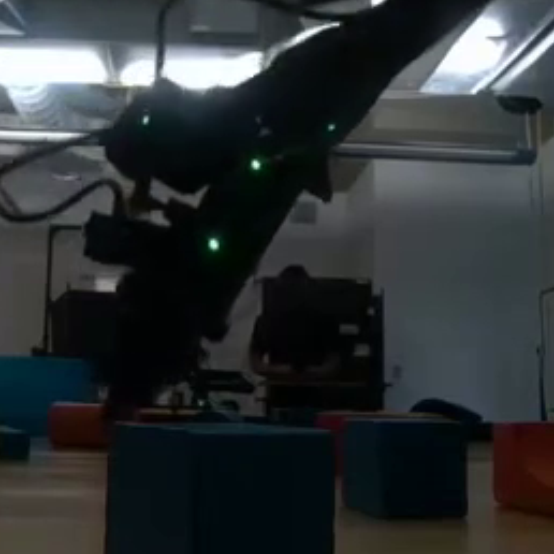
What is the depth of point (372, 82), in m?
0.454
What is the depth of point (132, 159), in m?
0.496
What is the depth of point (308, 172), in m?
0.460
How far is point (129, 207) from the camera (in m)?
0.451
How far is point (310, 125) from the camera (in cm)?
44.8
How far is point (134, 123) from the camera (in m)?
0.482
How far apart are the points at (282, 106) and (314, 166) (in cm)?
4.4
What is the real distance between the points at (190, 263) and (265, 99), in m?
0.115
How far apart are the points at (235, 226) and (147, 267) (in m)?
0.086
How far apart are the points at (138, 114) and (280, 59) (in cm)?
10.1
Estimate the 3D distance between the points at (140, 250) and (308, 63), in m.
0.160
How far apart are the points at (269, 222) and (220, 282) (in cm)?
5.2
